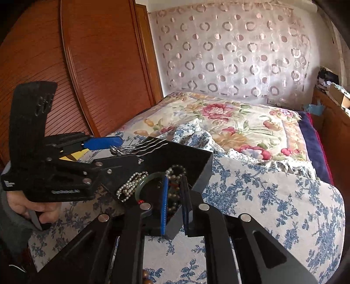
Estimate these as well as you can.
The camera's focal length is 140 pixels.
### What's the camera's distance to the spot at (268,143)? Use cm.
approx. 64.2 cm

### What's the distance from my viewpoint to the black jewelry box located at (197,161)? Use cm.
approx. 20.8 cm

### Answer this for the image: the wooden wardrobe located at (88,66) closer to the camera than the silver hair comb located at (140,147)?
nope

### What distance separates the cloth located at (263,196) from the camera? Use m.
approx. 0.170 m

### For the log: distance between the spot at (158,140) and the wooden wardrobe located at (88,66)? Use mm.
approx. 882 mm

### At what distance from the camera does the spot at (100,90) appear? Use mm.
approx. 817 mm

